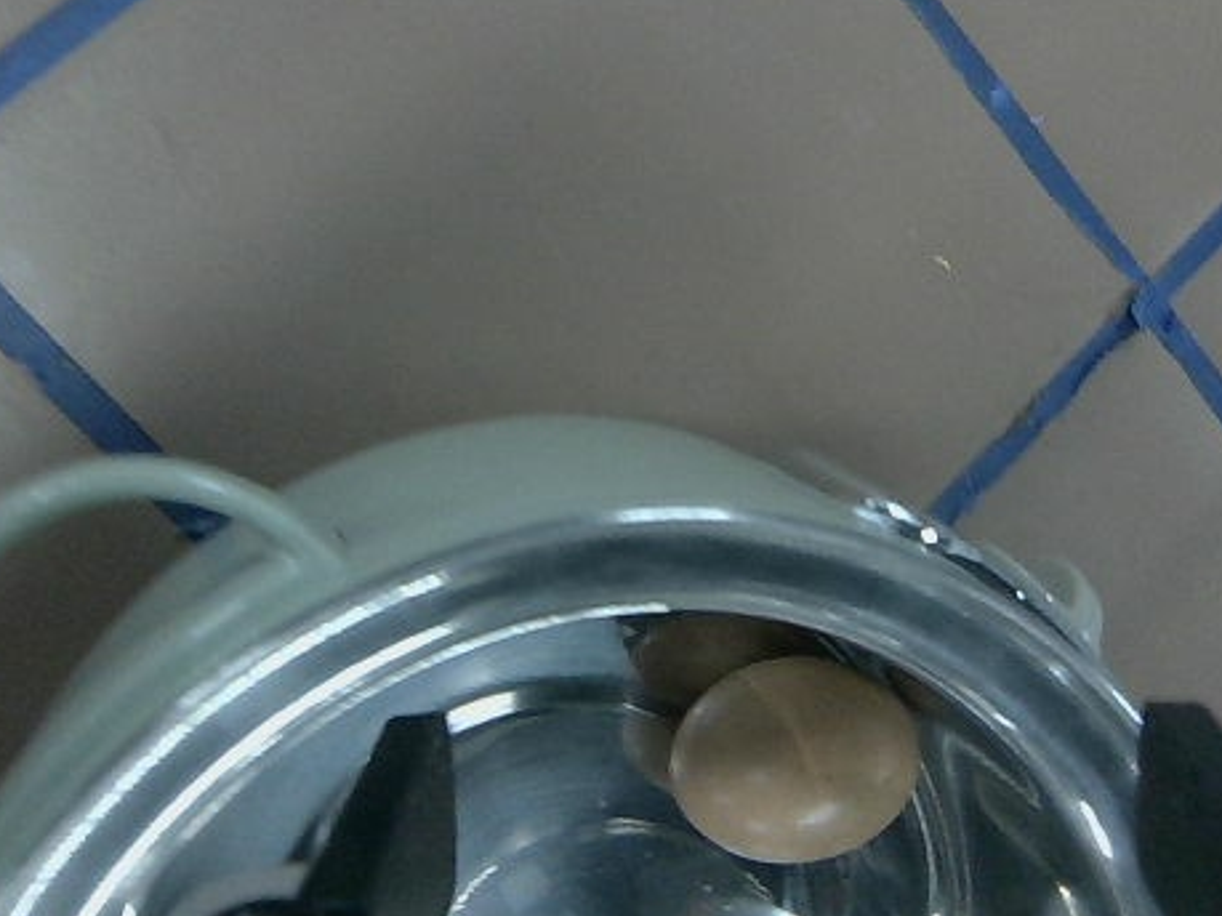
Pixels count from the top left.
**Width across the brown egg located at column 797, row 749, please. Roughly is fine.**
6 cm

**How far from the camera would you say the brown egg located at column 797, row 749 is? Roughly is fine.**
27 cm

